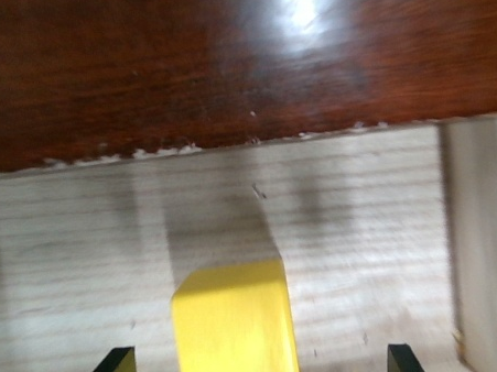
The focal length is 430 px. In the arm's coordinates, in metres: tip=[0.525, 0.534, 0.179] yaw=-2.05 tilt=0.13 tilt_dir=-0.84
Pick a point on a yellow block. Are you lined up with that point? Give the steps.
Yellow block: pixel (233, 319)
Going straight down, the gripper lands at: (262, 338)
Offset right in the image: about -0.012 m
Offset up in the image: about 0.008 m
Image right, in the arm's axes = (cos(yaw), sin(yaw)) = (cos(-2.05), sin(-2.05)) = (-0.461, -0.887)
Image up, in the arm's axes = (-sin(yaw), cos(yaw)) = (0.887, -0.461)
Move = offset right * image right + offset up * image up = -0.012 * (-0.461, -0.887) + 0.008 * (0.887, -0.461) = (0.013, 0.007) m
Goal = tip + move = (0.525, 0.534) + (0.013, 0.007) = (0.538, 0.541) m
Length of the move = sqrt(0.013^2 + 0.007^2) = 0.015 m
Lined up (within 0.02 m)? 0.015 < 0.02, so yes
